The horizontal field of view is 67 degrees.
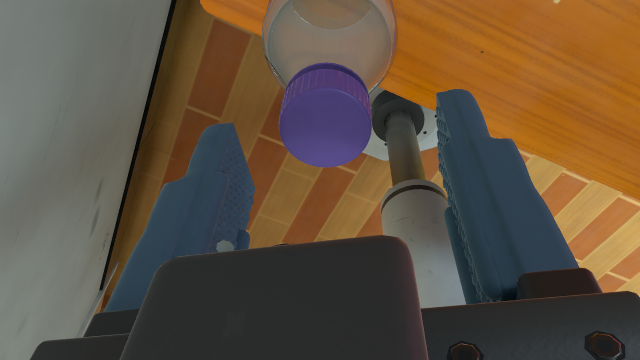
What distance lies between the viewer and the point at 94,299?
4.854 feet

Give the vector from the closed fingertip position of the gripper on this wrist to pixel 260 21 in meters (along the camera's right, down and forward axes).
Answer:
(-0.051, -0.108, 0.208)

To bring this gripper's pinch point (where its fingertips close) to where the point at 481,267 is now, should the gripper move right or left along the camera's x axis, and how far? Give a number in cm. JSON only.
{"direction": "right", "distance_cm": 2.4}

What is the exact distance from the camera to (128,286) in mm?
102

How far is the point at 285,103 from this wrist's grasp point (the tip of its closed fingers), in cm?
2.2

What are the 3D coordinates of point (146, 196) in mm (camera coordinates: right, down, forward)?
(-519, 49, 1444)

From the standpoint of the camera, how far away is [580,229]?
1464 millimetres

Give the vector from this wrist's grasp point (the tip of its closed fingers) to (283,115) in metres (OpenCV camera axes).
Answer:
(-0.018, -0.009, 0.001)

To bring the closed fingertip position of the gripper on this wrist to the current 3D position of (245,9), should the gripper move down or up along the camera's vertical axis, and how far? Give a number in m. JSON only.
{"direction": "up", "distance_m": 0.116}

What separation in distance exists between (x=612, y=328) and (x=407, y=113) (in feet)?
3.306

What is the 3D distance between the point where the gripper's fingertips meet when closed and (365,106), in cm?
1.5

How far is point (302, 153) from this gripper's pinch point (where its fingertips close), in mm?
16

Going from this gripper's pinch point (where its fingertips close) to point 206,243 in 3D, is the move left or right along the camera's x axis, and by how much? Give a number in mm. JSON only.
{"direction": "left", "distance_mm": 32}

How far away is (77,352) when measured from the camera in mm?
78

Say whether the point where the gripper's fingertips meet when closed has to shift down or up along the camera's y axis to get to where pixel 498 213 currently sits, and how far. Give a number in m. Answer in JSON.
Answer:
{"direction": "down", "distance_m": 0.019}

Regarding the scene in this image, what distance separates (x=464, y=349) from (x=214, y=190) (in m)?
0.079

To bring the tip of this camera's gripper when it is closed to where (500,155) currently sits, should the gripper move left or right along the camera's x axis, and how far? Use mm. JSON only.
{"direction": "right", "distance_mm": 36}

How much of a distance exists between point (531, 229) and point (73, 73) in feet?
1.918

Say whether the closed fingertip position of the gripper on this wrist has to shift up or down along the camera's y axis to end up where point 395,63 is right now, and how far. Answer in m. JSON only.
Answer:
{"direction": "up", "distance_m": 0.081}

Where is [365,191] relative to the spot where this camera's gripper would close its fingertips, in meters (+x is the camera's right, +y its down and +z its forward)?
(0.126, 0.045, 1.246)
